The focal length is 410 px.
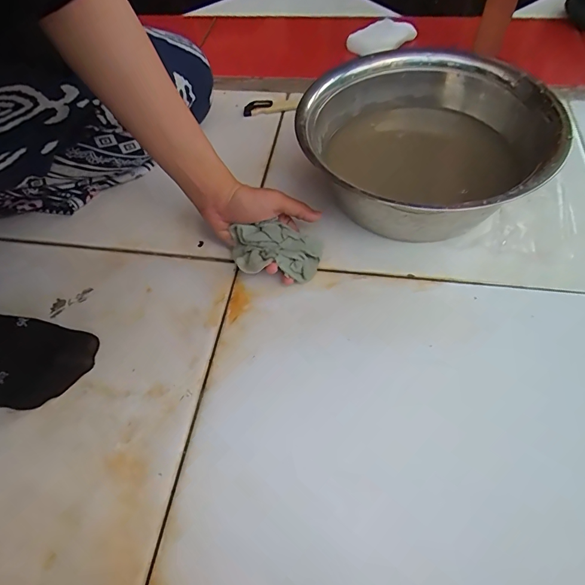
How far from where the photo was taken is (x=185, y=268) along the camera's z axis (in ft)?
1.50

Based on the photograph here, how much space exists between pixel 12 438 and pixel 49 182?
0.979 feet

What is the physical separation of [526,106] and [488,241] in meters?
0.15

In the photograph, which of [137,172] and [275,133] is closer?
[137,172]

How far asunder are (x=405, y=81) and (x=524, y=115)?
0.506 feet

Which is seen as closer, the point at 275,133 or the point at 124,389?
the point at 124,389

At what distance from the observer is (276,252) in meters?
0.41

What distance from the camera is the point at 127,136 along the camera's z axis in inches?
18.83

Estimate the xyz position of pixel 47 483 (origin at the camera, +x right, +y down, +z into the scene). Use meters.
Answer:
(-0.205, 0.159, 0.336)

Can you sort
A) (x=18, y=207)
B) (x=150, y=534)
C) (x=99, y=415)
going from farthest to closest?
1. (x=18, y=207)
2. (x=99, y=415)
3. (x=150, y=534)

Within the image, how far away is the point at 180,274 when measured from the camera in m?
0.46

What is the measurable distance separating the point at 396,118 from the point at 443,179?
0.10 m

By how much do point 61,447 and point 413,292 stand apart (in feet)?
1.18

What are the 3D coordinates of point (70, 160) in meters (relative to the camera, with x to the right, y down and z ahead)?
(-0.258, -0.153, 0.474)

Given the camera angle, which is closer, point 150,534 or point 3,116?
point 150,534

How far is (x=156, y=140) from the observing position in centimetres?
36.9

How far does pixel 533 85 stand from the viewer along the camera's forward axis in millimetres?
451

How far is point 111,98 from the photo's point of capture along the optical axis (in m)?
0.34

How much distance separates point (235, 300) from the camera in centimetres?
42.6

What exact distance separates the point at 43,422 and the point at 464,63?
598mm

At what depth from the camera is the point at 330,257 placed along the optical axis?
0.44 meters

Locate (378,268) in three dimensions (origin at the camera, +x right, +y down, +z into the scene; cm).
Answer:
(9.2, -2.5, 43.8)

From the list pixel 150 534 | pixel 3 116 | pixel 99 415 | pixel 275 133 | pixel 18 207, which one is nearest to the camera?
pixel 150 534
